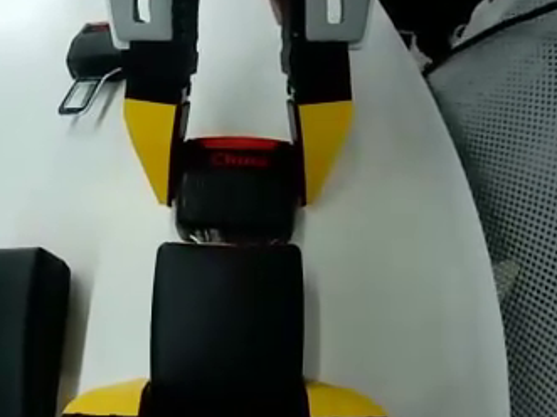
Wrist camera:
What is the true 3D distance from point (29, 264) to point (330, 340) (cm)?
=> 12.8 centimetres.
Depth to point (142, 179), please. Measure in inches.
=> 6.8 inches.
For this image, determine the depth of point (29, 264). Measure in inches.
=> 4.5 inches.
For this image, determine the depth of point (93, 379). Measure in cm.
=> 12.2 centimetres.
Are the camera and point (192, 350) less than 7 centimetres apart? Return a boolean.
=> False
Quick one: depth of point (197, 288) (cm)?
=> 10.6 centimetres.
